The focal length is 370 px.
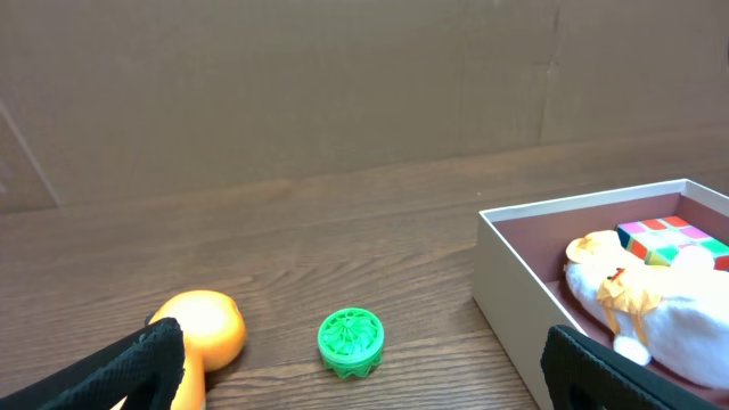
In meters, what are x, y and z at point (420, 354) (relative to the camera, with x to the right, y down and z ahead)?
(0.044, 0.117, 0.291)

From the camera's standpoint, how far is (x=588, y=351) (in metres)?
0.078

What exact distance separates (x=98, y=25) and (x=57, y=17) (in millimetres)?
46

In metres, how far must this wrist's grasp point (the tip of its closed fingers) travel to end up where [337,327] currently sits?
0.207

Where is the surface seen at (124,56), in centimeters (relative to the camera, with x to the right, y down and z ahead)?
(-32.6, -20.3, 49.6)

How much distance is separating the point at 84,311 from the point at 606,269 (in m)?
0.484

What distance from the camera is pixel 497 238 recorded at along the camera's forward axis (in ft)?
0.879

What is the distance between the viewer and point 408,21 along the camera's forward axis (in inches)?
20.52

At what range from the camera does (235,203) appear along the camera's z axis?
0.552m

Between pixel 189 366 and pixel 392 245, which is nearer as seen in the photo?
pixel 189 366

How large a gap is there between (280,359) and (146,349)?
239 millimetres

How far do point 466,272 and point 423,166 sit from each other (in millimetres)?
268

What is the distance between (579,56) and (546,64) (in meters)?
0.055

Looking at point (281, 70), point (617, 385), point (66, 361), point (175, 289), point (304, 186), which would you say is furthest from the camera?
point (304, 186)

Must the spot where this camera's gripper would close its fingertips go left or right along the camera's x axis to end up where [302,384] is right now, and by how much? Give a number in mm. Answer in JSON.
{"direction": "left", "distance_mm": 46}

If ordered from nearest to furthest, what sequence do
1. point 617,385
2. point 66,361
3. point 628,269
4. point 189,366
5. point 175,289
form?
point 617,385, point 189,366, point 628,269, point 66,361, point 175,289

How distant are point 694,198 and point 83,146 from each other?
0.743 metres

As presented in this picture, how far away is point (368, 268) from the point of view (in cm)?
39.2

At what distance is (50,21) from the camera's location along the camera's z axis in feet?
1.532

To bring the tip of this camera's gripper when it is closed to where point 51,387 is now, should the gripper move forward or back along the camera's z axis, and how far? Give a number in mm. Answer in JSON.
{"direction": "back", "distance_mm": 35}

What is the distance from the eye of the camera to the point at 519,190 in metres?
0.508

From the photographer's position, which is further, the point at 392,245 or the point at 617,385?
the point at 392,245

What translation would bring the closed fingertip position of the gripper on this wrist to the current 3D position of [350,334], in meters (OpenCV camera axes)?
(-0.011, 0.065, 0.189)

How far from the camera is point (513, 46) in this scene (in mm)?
558

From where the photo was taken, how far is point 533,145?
2.108ft

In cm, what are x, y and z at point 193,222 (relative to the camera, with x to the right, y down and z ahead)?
(-23.9, 2.3, 51.1)
